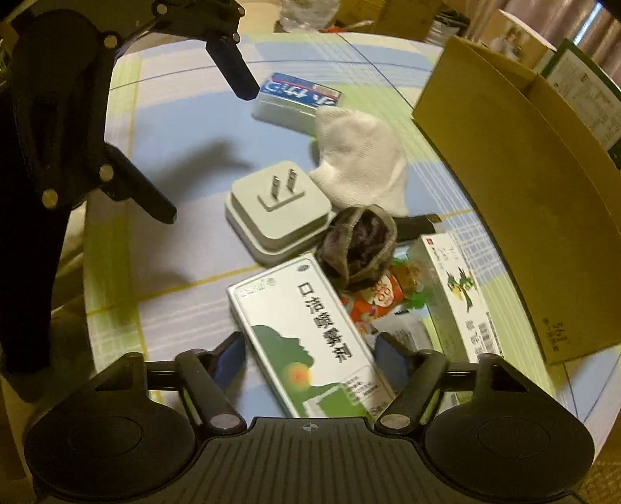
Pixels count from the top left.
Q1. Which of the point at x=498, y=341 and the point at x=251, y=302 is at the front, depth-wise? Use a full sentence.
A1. In the depth comparison of the point at x=498, y=341 and the point at x=251, y=302, the closer one is the point at x=251, y=302.

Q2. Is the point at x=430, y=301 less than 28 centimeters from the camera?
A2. yep

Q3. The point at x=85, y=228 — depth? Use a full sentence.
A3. As far as I can tell, the point at x=85, y=228 is 18.4 centimeters from the camera.

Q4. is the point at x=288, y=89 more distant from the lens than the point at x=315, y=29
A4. nope

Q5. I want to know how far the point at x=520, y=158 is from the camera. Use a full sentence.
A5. In camera coordinates, the point at x=520, y=158 has a depth of 19.6 centimeters.

